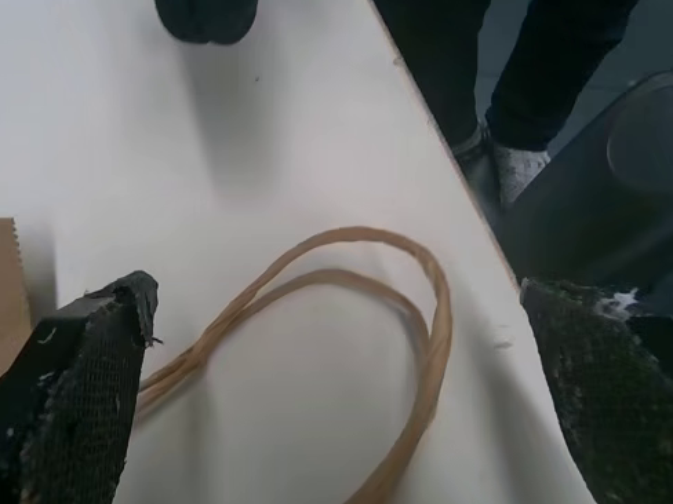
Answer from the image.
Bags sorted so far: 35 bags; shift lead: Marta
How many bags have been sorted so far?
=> So far, 35 bags have been sorted.
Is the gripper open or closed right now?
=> The gripper is open, with its two dark fingers spread wide apart.
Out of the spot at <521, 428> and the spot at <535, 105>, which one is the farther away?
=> the spot at <535, 105>
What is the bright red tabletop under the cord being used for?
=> The tabletop is white, not red.
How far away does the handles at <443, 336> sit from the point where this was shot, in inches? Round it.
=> approx. 5 inches
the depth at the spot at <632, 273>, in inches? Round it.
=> approx. 12 inches
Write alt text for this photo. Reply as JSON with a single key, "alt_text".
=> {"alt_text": "Twisted brown cord curving over a white tabletop between two dark gripper fingers, with a person's lower legs visible beyond the table edge."}
